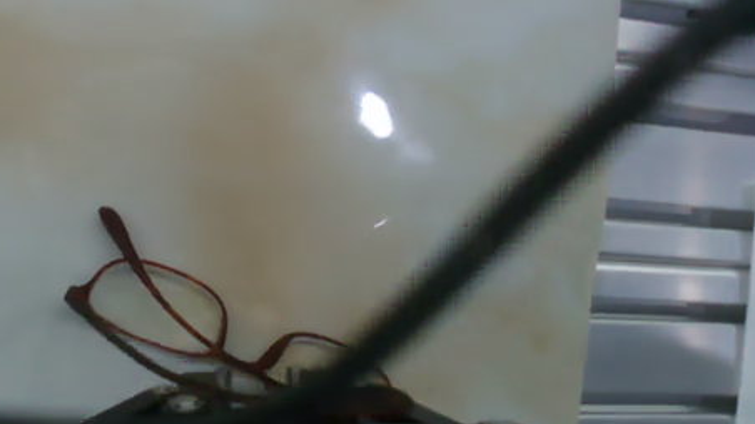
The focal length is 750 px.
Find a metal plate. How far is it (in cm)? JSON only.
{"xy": [695, 169], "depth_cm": 30.8}
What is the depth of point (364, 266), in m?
0.278
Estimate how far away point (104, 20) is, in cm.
24.8
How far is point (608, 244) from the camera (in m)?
0.302
